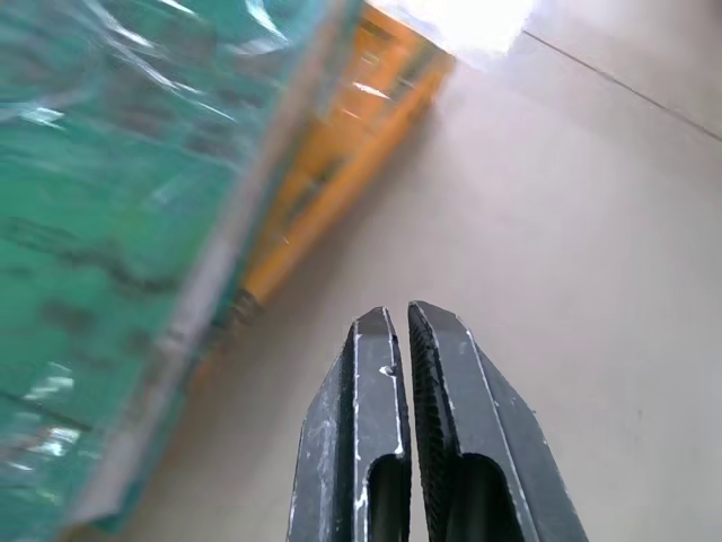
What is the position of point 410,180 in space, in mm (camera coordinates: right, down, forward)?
(22, -37, 180)

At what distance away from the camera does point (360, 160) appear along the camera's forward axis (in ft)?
0.56

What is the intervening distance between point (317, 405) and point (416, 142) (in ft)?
0.47

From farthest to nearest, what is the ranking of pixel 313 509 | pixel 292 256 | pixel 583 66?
1. pixel 583 66
2. pixel 292 256
3. pixel 313 509

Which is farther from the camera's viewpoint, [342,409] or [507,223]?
[507,223]

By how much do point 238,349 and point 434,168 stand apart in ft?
0.34

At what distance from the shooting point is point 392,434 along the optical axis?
0.199 feet

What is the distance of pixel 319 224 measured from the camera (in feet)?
0.53

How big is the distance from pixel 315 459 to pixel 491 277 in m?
0.12

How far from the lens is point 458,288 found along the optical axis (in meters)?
0.17

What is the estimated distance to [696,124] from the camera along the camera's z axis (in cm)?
21.0

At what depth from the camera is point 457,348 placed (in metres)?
0.07

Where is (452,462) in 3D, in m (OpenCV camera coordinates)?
(0.014, 0.027, 0.061)

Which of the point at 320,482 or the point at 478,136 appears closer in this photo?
the point at 320,482

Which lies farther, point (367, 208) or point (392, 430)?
point (367, 208)

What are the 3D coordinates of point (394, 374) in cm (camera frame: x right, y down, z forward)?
(0.6, 1.6, 7.0)

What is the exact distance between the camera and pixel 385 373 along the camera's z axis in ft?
0.23

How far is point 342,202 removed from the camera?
169 millimetres

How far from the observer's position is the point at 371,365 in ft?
0.23

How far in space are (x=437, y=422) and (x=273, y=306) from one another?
97 mm

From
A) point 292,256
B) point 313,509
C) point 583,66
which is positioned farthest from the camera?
point 583,66

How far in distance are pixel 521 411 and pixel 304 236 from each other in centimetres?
10.6

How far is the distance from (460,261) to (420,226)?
2.0cm
